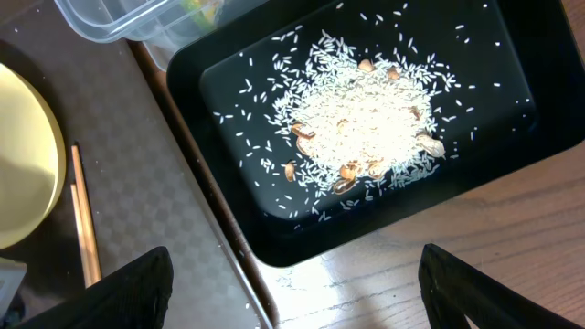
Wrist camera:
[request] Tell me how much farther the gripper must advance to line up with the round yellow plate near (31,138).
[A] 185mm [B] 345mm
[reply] [A]
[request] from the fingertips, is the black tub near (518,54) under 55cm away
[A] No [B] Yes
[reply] [B]
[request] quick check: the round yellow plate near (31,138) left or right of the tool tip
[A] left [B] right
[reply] [A]
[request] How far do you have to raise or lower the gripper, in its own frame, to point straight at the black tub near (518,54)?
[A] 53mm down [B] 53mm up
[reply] [B]
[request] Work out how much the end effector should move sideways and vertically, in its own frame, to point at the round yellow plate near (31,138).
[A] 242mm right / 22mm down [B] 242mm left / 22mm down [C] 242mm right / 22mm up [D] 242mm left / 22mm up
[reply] [B]
